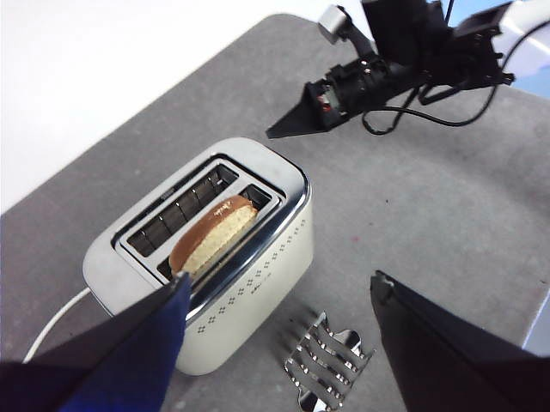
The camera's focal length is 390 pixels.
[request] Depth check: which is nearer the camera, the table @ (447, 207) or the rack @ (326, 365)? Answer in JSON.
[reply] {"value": "rack"}
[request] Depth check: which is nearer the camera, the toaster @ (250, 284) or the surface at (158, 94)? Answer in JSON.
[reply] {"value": "toaster @ (250, 284)"}
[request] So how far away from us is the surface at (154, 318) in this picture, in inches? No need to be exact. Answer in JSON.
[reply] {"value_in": 4}
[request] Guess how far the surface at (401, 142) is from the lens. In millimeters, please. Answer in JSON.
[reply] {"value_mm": 710}
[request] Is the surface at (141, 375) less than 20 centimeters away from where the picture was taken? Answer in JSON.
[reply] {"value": true}
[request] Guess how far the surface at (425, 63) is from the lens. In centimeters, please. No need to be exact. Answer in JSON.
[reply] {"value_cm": 42}
